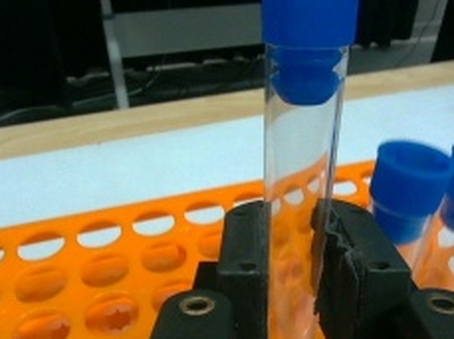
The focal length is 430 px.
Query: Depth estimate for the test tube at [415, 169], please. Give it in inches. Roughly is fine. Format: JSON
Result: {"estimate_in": 3}
